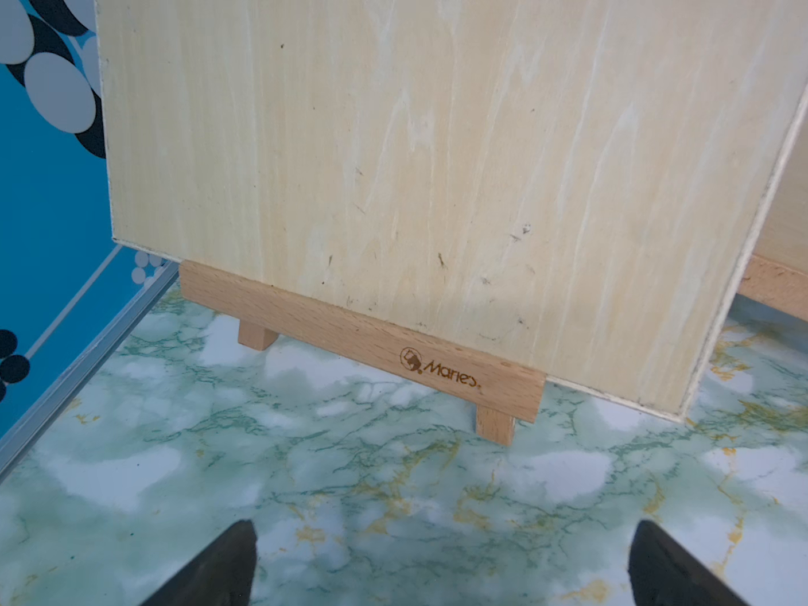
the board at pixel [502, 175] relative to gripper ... right: 2.6 centimeters, up: 6.8 centimeters and forward: 9.5 centimeters
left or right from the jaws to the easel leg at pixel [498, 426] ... right
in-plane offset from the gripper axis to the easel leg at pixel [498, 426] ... right: 3.2 centimeters and down: 4.3 centimeters
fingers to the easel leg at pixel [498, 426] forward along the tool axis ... 8.9 centimeters
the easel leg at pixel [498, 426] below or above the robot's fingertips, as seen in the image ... above
